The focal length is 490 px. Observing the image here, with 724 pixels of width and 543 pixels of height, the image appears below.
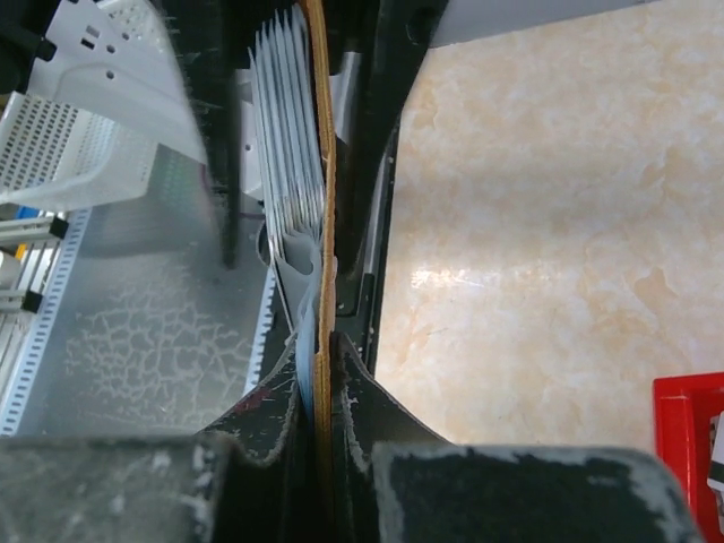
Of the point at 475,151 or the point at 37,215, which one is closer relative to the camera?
the point at 475,151

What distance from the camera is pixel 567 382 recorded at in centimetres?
42.3

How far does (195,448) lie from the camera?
3.3cm

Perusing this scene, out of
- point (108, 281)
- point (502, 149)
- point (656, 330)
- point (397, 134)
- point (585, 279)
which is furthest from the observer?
point (108, 281)

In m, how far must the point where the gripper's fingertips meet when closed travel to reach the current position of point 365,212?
0.04

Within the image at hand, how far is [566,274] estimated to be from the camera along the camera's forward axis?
45.8 centimetres

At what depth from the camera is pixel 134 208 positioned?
0.69 meters

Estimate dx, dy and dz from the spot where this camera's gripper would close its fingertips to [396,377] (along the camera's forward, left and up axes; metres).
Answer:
(0.328, -0.044, -0.081)

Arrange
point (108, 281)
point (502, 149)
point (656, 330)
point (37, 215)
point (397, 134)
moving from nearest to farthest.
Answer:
point (656, 330) < point (502, 149) < point (397, 134) < point (108, 281) < point (37, 215)

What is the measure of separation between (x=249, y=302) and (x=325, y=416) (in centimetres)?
47.8

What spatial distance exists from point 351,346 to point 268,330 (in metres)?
0.42

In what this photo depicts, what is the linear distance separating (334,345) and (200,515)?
0.10 metres

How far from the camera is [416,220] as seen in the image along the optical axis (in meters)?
0.53

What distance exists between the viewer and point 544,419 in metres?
0.42

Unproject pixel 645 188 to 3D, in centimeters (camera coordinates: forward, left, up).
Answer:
(46.2, -26.1, 7.7)

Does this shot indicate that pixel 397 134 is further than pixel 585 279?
Yes

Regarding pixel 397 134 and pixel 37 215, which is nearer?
pixel 397 134

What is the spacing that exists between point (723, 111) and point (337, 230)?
477 mm

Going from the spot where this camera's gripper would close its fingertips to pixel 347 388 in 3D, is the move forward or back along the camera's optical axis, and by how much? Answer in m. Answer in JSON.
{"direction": "back", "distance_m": 0.050}

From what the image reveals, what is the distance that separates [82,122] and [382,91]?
0.85 meters

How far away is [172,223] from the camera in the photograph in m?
0.66

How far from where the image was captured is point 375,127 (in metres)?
0.14

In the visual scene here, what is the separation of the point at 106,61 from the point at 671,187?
0.48 m

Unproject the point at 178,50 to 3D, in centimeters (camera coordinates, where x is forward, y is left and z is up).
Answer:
(12.6, 4.9, 5.8)

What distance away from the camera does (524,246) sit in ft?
1.58

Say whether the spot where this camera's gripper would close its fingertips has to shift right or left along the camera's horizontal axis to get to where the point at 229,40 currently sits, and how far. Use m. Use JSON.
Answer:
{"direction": "left", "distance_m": 0.024}

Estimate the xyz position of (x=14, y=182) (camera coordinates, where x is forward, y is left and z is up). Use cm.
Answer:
(70.2, 52.2, 13.3)
